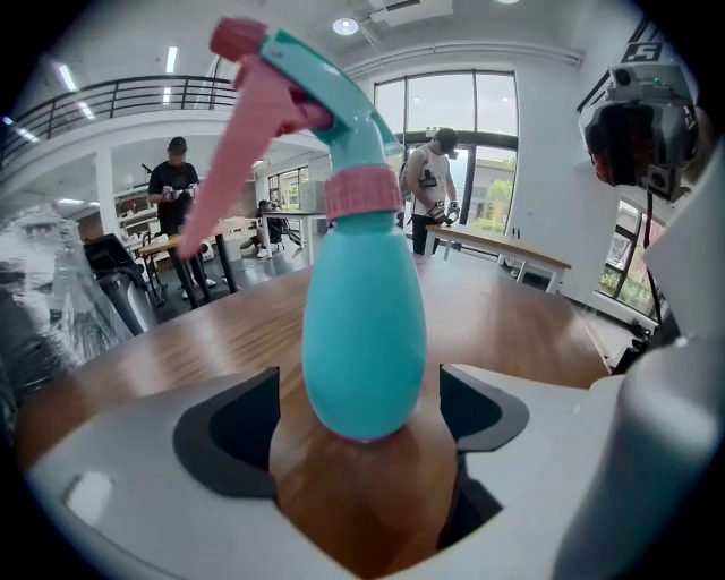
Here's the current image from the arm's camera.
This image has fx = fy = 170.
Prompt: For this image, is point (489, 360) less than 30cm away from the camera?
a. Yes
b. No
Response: a

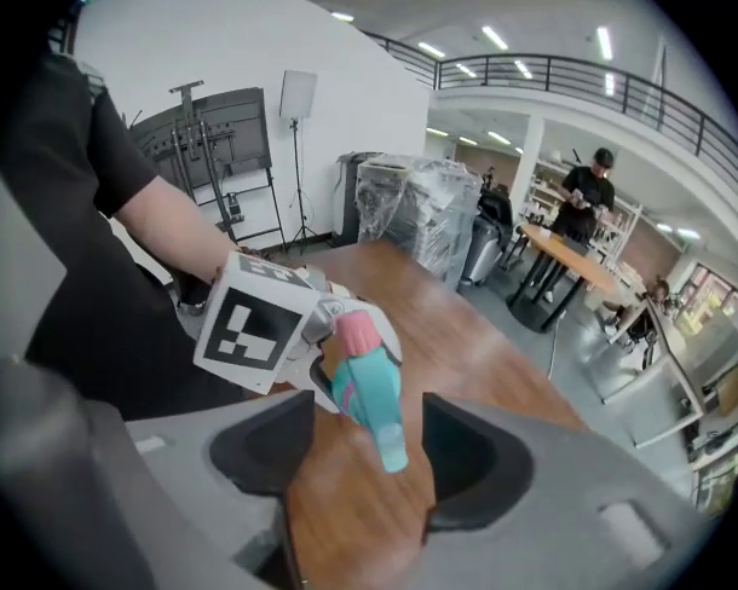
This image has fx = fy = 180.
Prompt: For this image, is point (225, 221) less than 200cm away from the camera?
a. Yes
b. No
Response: a

